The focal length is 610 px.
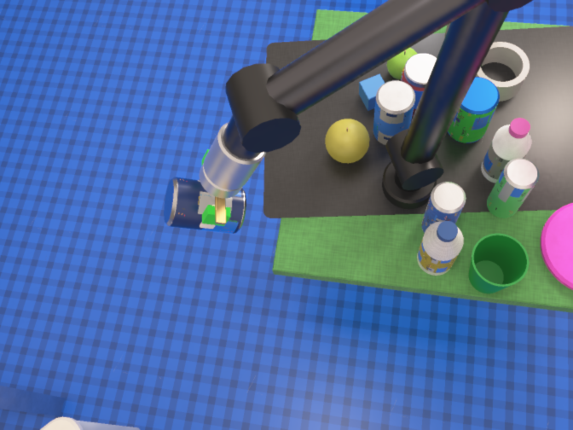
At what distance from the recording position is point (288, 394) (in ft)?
5.57

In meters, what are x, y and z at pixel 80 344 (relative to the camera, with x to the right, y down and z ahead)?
(-0.612, 0.384, 1.805)

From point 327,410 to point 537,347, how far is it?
23.95 inches

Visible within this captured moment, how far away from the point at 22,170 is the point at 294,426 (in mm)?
1225

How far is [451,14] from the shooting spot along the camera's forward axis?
62.0 cm

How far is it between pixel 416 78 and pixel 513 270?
361 mm

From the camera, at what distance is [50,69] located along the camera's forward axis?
2184mm

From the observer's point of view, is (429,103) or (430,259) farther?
(430,259)

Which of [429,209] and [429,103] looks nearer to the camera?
[429,103]

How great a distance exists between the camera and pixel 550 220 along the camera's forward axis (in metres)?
1.03

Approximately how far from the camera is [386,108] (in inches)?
40.02

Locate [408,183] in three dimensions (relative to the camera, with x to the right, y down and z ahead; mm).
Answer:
(195, -51, 974)

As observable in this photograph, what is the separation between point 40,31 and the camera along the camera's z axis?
2.25 metres

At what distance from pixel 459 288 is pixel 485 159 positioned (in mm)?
230

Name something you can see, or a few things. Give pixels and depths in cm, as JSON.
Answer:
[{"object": "can", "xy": [475, 112], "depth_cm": 101.4}, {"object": "cup", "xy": [497, 263], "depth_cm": 101.9}, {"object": "bottle", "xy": [440, 247], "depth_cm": 92.9}]

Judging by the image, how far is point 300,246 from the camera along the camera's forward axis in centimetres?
107.1

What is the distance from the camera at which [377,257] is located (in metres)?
1.05

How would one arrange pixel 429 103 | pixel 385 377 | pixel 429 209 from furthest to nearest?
pixel 385 377, pixel 429 209, pixel 429 103
